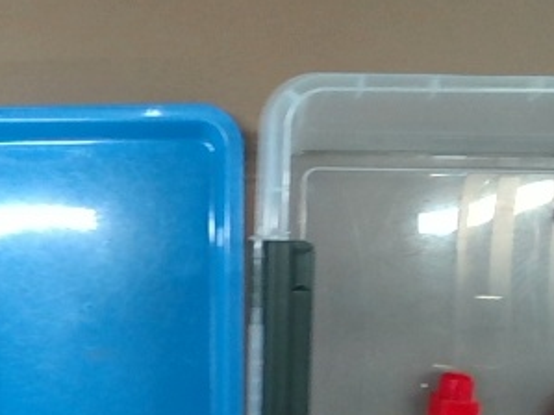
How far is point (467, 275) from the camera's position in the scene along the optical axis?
632 mm

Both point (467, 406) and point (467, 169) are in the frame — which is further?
point (467, 169)

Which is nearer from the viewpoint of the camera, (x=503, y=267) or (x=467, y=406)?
(x=467, y=406)

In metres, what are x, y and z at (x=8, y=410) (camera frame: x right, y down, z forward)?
(-0.235, 0.177, 0.590)

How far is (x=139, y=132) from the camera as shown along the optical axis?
1.975ft

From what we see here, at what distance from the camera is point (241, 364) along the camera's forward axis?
0.59 meters

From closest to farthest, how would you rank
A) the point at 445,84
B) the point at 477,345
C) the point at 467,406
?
the point at 445,84
the point at 467,406
the point at 477,345

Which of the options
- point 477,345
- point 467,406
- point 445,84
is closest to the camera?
point 445,84

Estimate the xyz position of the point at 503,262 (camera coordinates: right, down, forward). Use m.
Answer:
(0.188, 0.048, 0.635)

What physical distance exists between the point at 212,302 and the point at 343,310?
112mm

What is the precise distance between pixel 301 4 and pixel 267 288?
0.29 metres

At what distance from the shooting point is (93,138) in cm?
60.7

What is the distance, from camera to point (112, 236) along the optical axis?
0.61 m

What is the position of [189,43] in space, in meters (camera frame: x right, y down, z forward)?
(-0.075, -0.137, 0.623)

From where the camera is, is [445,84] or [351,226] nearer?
[445,84]

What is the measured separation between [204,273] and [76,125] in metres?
0.16

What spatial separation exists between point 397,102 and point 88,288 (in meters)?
0.30

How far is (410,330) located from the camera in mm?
624

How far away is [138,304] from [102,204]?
9.1 cm

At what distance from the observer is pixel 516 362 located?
2.071ft

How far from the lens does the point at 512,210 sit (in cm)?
63.7

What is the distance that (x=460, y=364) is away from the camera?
0.63m

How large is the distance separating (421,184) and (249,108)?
158 millimetres
